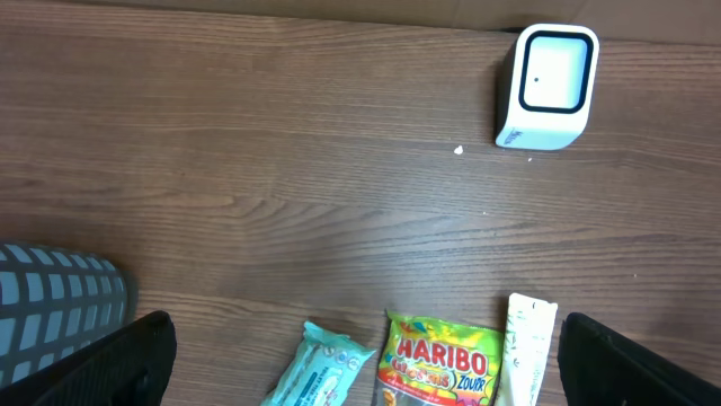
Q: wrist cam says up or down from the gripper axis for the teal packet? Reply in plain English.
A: Down, as the camera sees it.
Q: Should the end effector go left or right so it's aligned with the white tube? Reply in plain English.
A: right
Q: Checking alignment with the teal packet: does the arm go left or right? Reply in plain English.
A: Should be left.
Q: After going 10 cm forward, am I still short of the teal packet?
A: Yes
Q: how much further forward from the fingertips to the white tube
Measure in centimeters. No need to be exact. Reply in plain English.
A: 24 cm.
